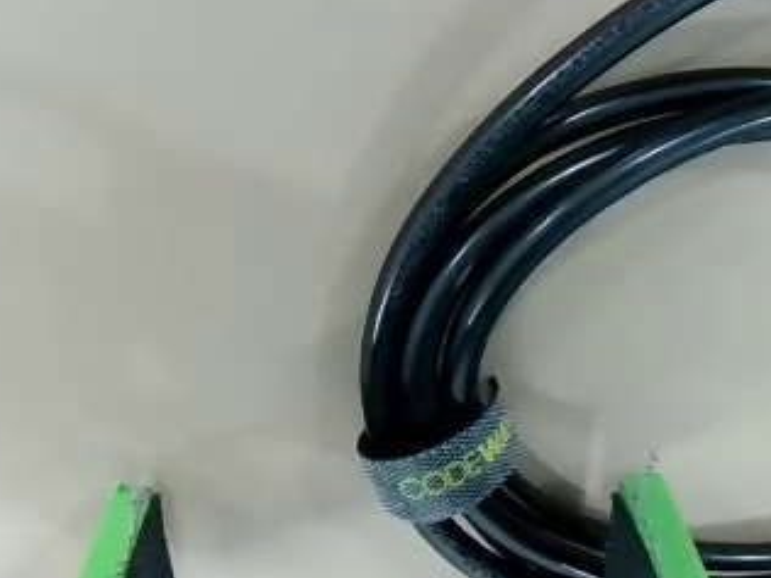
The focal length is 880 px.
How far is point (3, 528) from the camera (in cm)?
15.1
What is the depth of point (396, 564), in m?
0.160
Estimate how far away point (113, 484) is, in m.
0.149
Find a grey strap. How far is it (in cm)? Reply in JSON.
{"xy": [433, 474], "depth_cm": 13.2}
